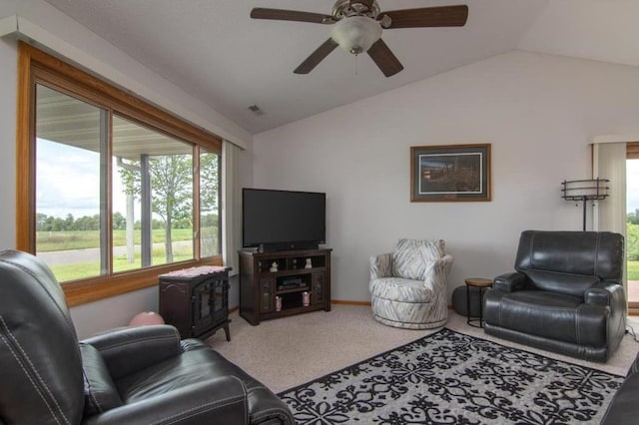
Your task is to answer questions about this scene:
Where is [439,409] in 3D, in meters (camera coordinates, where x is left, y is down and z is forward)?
(-0.72, 1.18, 2.08)

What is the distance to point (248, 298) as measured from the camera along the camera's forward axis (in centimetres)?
391

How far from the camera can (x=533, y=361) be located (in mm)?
2758

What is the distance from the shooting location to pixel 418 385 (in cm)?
237

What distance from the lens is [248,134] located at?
486 cm

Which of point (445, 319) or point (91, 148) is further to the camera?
point (445, 319)

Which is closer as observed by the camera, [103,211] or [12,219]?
[12,219]

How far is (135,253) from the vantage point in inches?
120

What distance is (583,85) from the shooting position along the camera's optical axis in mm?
4125

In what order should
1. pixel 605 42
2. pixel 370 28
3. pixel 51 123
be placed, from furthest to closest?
pixel 605 42
pixel 51 123
pixel 370 28

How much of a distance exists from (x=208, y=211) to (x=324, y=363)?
2251 millimetres

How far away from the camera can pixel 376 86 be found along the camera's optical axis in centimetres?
441

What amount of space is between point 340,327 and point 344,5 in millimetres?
2955

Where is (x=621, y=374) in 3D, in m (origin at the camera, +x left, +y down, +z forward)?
(-2.20, 1.18, 2.52)

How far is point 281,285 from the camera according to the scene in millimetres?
4094

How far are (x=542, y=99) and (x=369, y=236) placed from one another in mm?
2713

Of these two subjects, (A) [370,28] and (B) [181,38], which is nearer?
(A) [370,28]

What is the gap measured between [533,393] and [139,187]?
3.44 meters

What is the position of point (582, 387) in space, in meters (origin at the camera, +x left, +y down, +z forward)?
(-1.77, 1.18, 2.33)

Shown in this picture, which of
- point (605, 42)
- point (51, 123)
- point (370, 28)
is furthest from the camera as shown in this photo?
point (605, 42)

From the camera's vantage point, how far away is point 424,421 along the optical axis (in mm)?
1963

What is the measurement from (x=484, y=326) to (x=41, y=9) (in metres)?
4.21

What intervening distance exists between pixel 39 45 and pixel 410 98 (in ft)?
12.8
